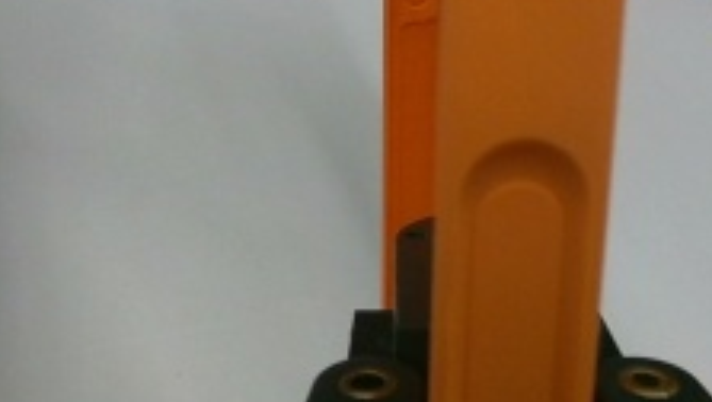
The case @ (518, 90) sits 2 inches from the camera.
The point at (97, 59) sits 11 inches from the camera.
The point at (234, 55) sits 12 inches from the camera.
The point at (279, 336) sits 8 inches from the camera.
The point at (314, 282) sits 9 inches from the camera.
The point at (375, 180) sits 11 inches from the camera.
